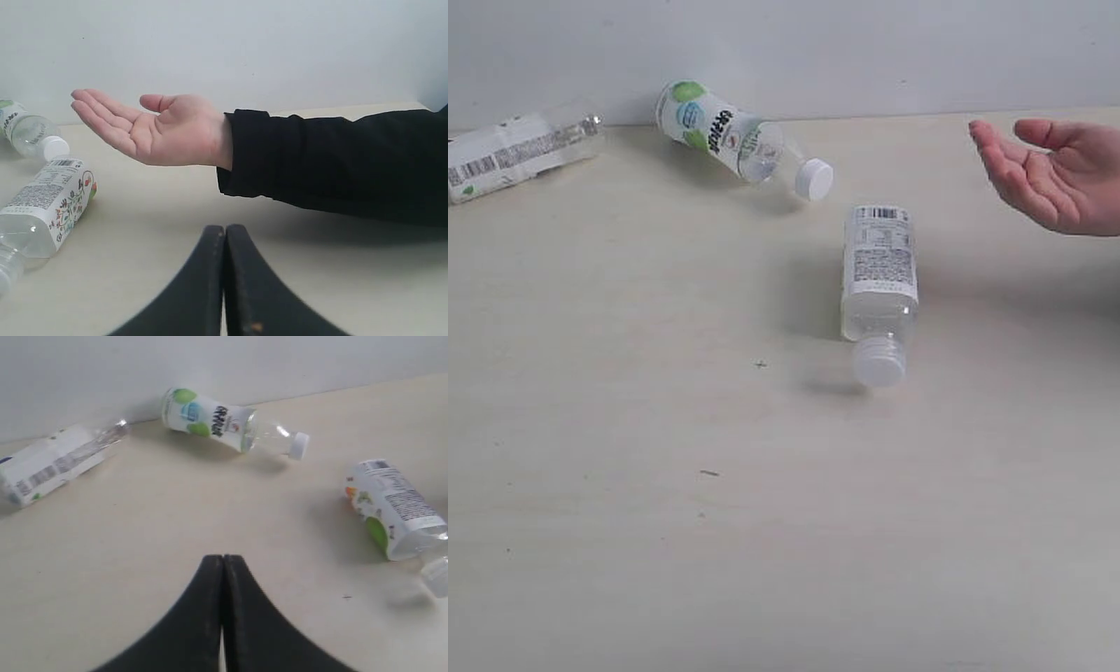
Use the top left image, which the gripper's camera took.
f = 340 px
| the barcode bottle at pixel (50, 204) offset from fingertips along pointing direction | 22.9 cm. |
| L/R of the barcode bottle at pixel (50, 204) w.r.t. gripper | Left. |
